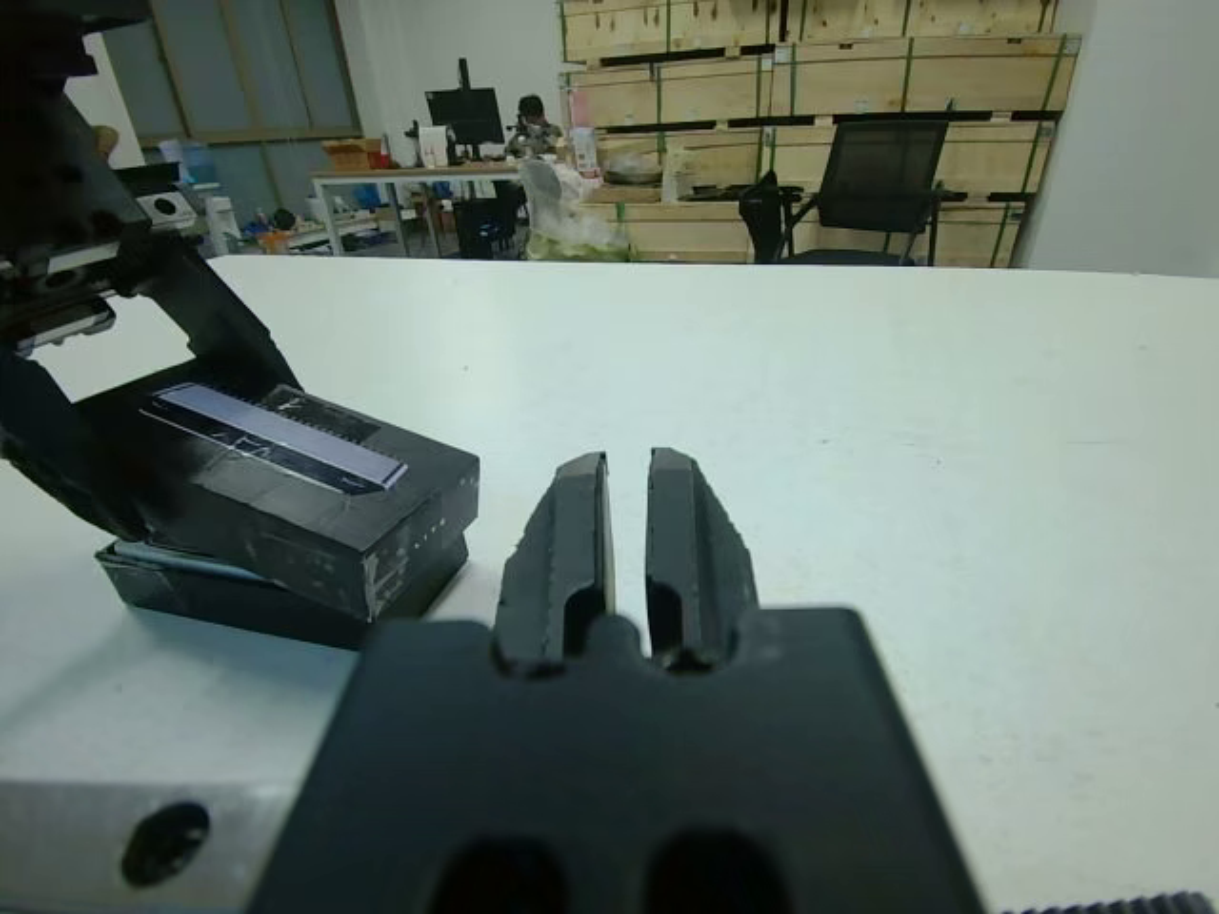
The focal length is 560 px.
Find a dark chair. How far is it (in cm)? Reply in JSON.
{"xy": [865, 181], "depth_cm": 200.4}
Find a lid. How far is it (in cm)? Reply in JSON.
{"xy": [303, 475], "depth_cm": 16.0}
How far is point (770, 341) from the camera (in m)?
0.401
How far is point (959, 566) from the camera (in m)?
0.189
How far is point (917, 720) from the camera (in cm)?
14.1
